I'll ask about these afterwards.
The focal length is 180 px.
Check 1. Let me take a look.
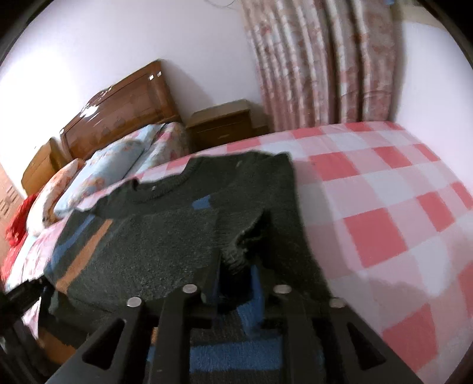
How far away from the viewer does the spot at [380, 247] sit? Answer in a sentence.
The distance from the camera to the spot at [380, 247] comes out to 12.2 cm.
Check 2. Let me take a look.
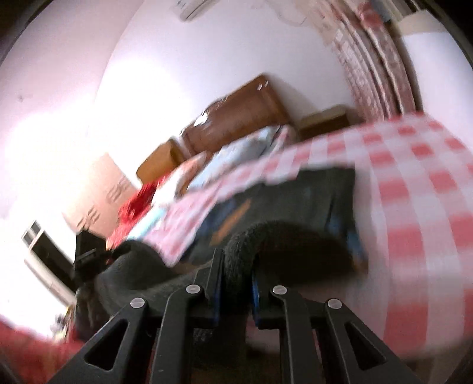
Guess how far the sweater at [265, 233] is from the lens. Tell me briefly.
The depth of the sweater at [265, 233] is 11.0 cm.
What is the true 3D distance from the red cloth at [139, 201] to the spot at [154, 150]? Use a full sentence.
The direct distance between the red cloth at [139, 201] and the spot at [154, 150] works out to 103.8 cm.
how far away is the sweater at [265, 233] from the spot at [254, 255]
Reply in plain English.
Straight-line distance, the spot at [254, 255] to the sweater at [265, 233]: 1.7 cm.
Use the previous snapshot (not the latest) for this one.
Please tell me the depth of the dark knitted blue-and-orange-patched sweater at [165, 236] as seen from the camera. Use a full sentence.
From where the picture was taken, the dark knitted blue-and-orange-patched sweater at [165, 236] is about 16.4 cm away.
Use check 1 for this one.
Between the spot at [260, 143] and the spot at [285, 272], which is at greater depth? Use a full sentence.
Of the spot at [260, 143] and the spot at [285, 272], the camera is farther from the spot at [260, 143].
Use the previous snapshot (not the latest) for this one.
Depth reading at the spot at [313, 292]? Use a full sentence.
Seen from the camera, the spot at [313, 292] lies at a depth of 10.2 cm.
